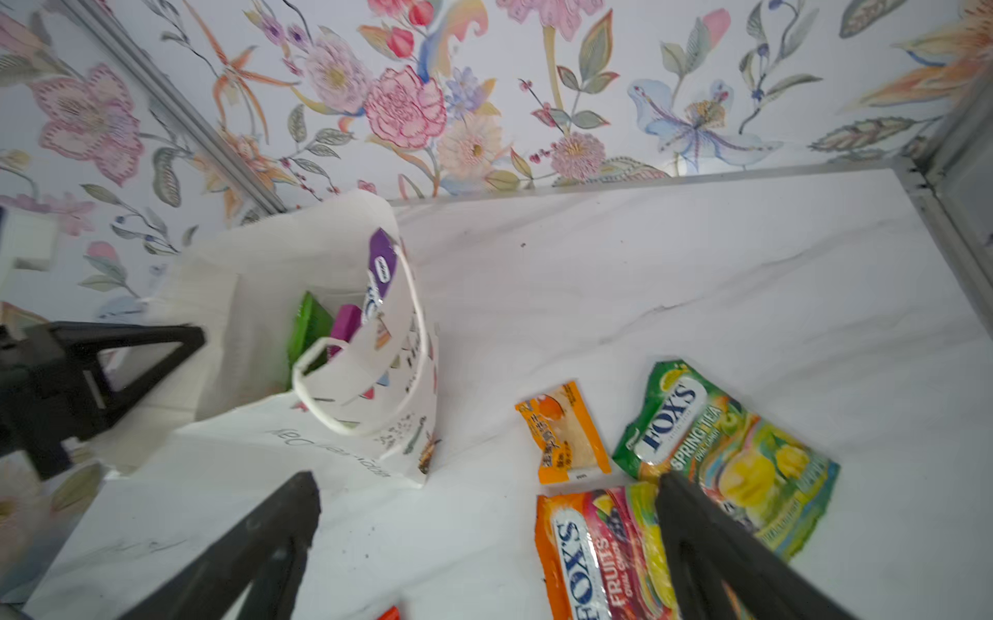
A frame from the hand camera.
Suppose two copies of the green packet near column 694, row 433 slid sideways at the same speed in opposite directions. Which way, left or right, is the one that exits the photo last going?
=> Left
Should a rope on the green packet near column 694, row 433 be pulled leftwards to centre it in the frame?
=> Yes
